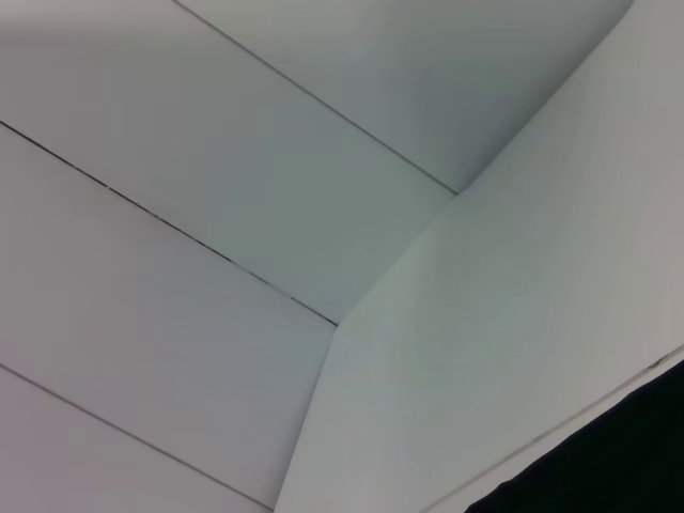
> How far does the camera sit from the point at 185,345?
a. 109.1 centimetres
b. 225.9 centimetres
a.
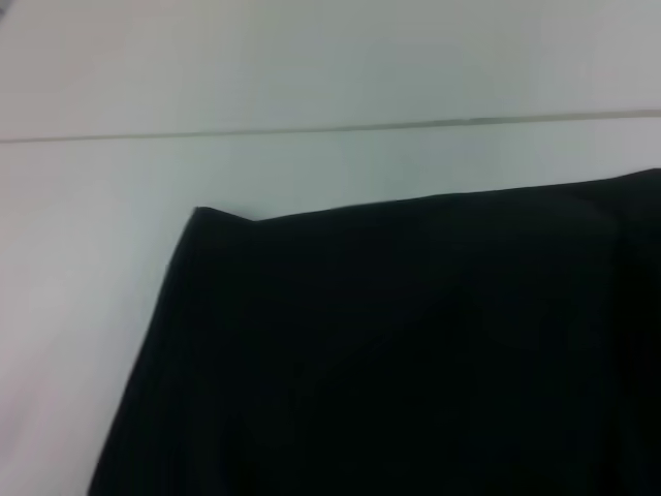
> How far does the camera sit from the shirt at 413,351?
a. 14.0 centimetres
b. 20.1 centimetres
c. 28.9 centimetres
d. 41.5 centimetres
c.
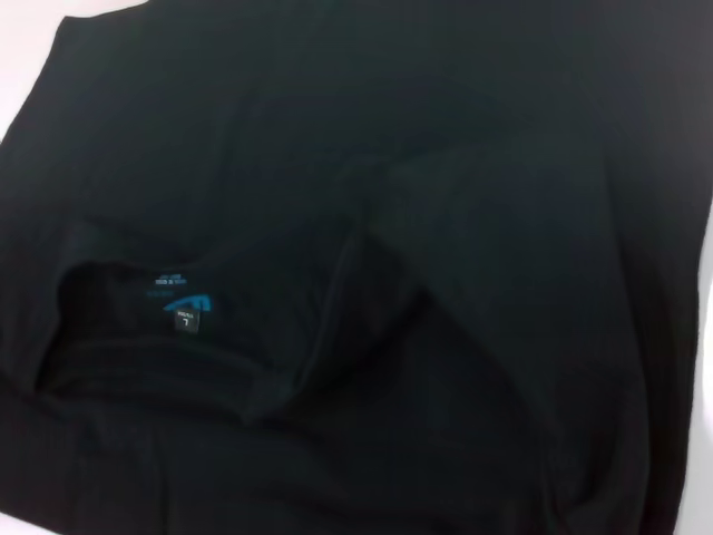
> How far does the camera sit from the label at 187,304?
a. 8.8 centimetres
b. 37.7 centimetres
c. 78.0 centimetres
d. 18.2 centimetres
b.
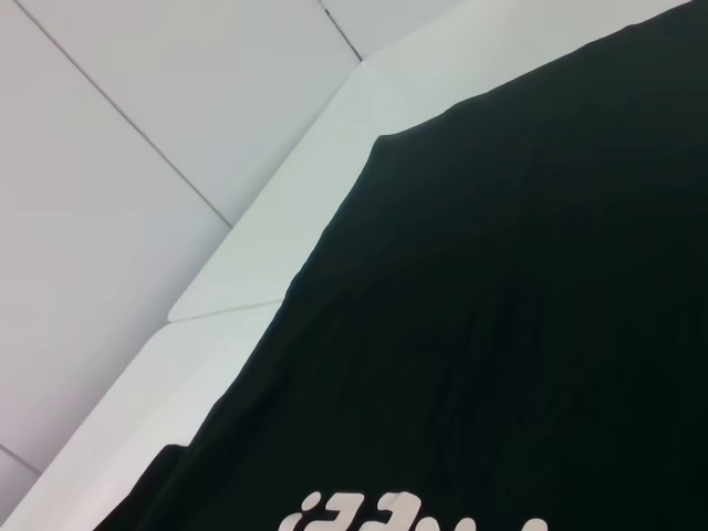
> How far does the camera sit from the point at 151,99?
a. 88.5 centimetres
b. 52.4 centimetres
a.
